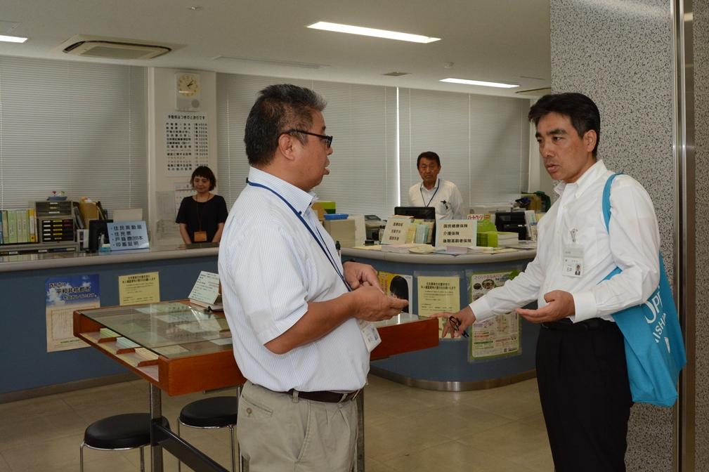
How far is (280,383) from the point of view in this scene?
1710 millimetres

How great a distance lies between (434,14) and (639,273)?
4.23 m

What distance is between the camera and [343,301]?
1682mm

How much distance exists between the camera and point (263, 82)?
29.1ft

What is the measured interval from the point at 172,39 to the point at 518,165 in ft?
22.7

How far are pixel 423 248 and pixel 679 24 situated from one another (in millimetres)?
2762

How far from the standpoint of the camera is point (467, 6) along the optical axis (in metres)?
5.43

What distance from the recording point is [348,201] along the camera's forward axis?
9797 mm

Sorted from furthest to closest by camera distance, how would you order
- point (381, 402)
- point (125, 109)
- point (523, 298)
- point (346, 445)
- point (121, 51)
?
point (125, 109) → point (121, 51) → point (381, 402) → point (523, 298) → point (346, 445)

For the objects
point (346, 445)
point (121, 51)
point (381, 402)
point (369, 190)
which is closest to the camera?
point (346, 445)

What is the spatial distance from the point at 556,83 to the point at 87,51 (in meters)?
5.47

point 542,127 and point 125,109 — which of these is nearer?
point 542,127

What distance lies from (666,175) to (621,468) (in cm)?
98

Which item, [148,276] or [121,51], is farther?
[121,51]

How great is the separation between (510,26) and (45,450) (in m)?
4.84

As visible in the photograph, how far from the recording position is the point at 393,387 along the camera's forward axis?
193 inches

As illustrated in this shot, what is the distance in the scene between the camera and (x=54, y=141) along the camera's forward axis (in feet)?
25.0

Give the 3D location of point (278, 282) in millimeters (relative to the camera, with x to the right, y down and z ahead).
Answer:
(-170, 105, 1587)

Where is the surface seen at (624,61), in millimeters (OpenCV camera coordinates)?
(942, -610, 2471)

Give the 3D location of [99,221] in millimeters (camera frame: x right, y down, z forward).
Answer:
(-1811, -102, 5023)

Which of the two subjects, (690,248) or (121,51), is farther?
(121,51)

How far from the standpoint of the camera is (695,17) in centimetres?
243

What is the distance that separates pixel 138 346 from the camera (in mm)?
2201
